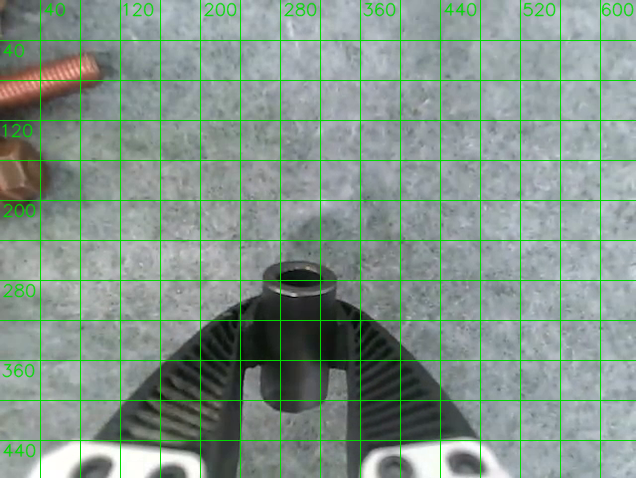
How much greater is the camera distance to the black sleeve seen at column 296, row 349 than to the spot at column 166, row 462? 4.0 centimetres.
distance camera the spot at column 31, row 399 13.2 centimetres.
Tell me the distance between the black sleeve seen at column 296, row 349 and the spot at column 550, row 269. 10.0 centimetres.
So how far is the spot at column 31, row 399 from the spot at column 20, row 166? 6.7 centimetres.
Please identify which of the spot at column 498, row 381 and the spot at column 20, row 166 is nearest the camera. The spot at column 20, row 166.
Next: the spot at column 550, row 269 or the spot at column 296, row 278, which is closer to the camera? The spot at column 296, row 278.
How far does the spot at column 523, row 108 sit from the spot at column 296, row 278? 10.4 centimetres.
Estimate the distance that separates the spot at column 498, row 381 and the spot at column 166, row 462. 11.8 centimetres.
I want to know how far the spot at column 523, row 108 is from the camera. 16.0 centimetres.
